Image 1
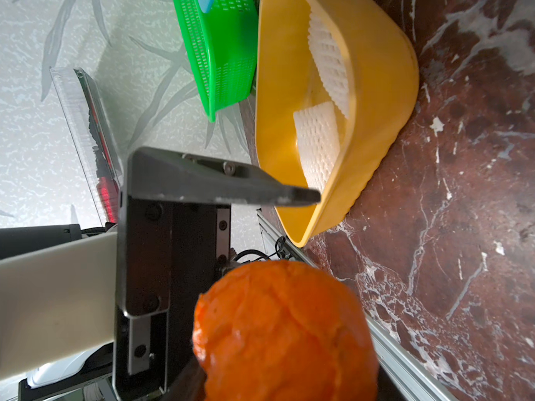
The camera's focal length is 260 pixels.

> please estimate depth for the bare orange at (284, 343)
62mm.
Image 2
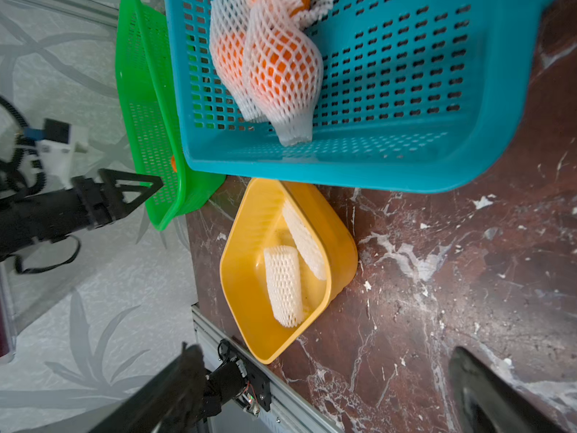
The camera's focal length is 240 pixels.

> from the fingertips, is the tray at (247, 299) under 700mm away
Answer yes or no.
Yes.
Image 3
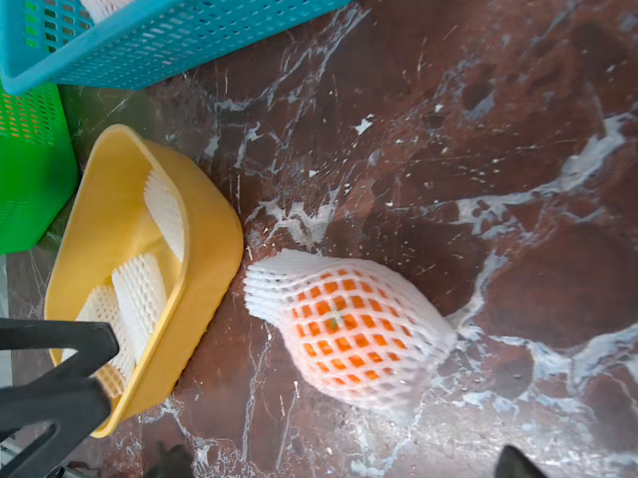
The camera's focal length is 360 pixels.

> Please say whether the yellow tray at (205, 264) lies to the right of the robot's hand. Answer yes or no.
No.
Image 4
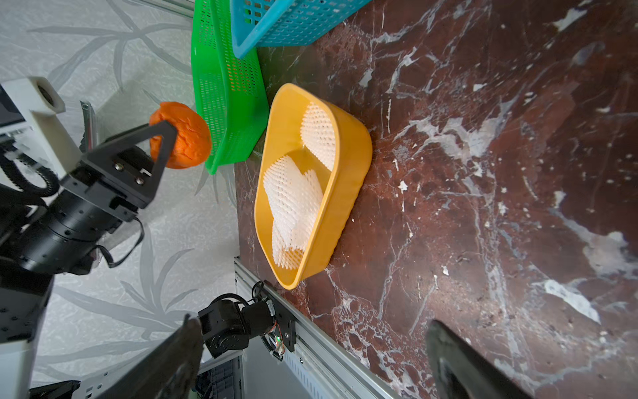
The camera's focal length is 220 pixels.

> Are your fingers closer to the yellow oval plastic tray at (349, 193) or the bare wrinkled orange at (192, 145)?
The yellow oval plastic tray.
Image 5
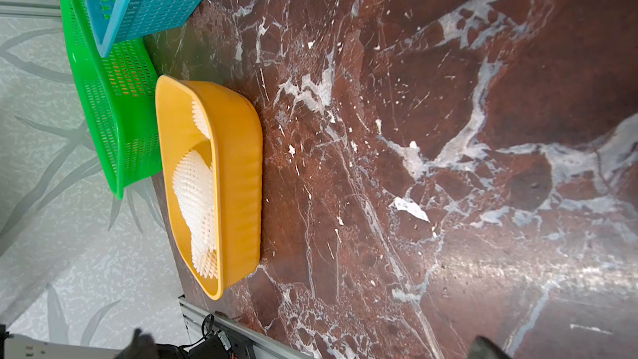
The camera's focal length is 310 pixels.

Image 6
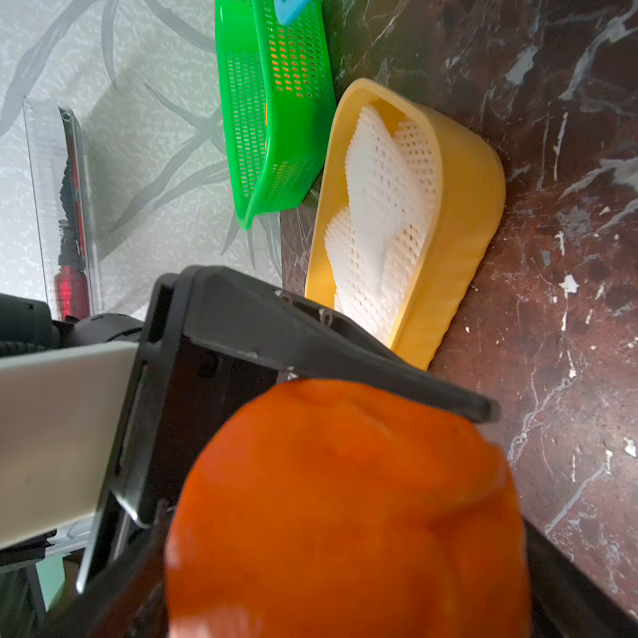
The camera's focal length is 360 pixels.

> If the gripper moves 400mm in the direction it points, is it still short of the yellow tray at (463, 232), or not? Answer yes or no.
No.
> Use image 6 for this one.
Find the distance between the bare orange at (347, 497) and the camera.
61mm.
